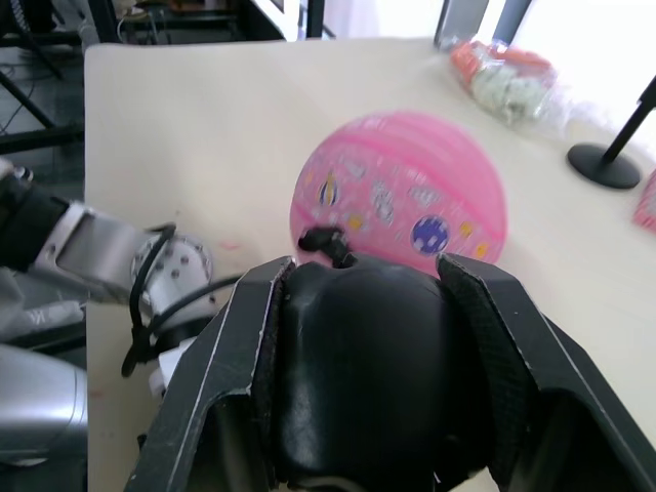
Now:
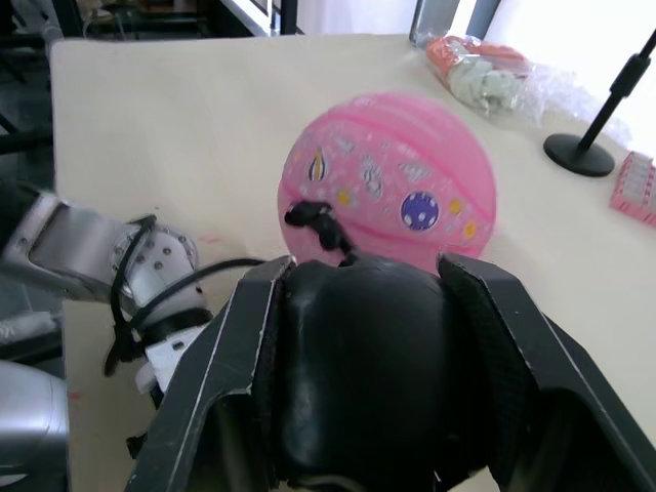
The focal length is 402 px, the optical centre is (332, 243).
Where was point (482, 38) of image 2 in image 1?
[509, 41]
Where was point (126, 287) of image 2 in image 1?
[145, 294]
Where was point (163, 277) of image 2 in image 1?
[179, 286]
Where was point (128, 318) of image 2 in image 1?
[146, 322]
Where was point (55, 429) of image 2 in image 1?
[78, 419]
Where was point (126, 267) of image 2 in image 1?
[146, 274]
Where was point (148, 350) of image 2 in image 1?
[161, 356]
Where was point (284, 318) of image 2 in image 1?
on the gripper
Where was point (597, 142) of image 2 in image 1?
[623, 154]
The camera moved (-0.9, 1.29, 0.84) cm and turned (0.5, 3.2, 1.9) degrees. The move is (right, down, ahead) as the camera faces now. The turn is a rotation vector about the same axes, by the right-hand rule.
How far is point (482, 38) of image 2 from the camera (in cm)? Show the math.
In image 1: (509, 41)
Lens distortion: small
Corrected for the turn = (509, 41) rotated by (-0.5, -3.2, -1.9) degrees = (476, 45)
Disparity in y = 45 - 38 = 7 px, too small to triangulate
Estimated depth ≈ 99.8 cm
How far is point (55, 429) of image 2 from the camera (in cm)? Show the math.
In image 1: (78, 419)
Lens distortion: too large to triangulate
Estimated depth ≈ 40.6 cm
